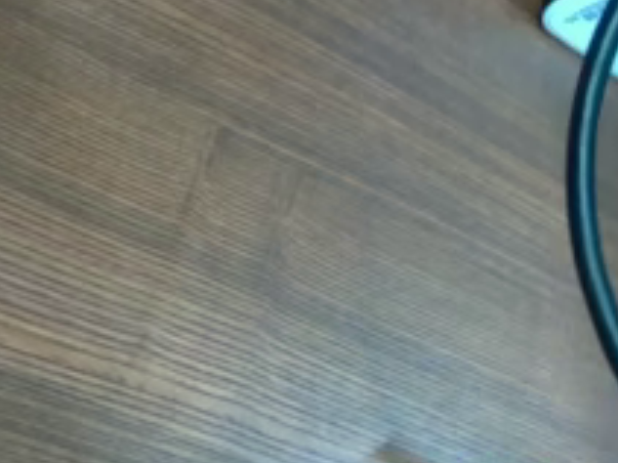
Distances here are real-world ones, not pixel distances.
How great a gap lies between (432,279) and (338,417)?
0.223 ft

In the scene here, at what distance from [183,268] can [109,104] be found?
0.060 m

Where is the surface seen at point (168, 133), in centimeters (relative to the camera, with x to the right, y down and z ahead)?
(-4.8, -3.3, 31.7)

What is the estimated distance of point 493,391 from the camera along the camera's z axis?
39.9cm

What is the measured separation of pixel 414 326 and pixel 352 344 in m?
0.030

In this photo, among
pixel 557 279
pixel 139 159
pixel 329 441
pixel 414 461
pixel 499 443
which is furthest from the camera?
pixel 557 279

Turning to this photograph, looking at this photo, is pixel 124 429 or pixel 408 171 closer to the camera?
pixel 124 429

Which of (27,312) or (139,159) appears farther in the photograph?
(139,159)

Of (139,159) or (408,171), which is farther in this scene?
(408,171)

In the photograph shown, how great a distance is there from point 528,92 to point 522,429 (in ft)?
0.462

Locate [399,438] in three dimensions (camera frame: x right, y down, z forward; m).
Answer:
(0.032, 0.076, 0.368)

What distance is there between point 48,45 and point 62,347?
95 mm

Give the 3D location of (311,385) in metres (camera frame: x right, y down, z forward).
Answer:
(0.000, 0.054, 0.346)

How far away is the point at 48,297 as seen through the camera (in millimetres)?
288

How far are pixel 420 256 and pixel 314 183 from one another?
0.056 m

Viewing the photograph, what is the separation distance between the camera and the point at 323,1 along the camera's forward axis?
360 mm

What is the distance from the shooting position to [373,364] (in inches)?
14.29

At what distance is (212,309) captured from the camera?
32.3cm

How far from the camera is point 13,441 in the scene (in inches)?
10.99

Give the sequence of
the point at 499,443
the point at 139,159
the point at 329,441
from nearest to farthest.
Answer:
the point at 139,159 < the point at 329,441 < the point at 499,443

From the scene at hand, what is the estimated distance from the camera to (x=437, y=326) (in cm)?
38.3

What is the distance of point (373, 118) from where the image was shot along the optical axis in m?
0.371

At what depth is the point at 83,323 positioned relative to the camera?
0.967 feet
